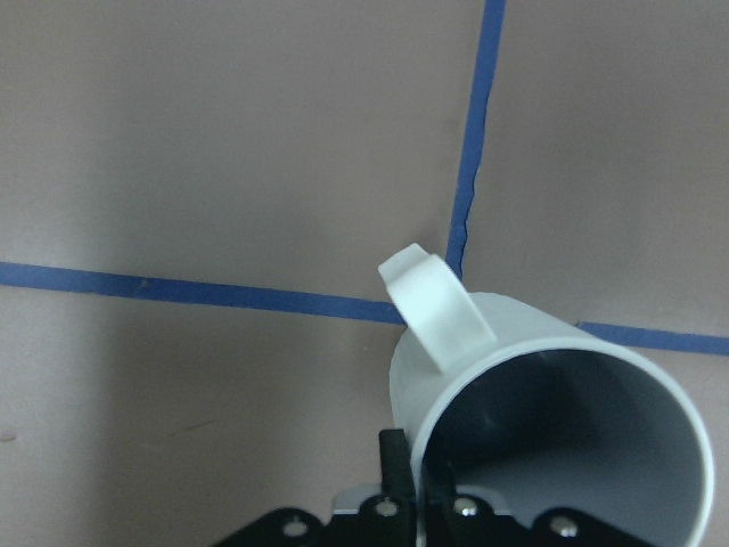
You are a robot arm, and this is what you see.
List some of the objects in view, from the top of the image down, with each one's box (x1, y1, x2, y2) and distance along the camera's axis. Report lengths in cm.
- blue tape: [445, 0, 506, 279]; 24.3 cm
- blue tape: [0, 262, 403, 325]; 22.2 cm
- blue tape: [578, 323, 729, 356]; 26.5 cm

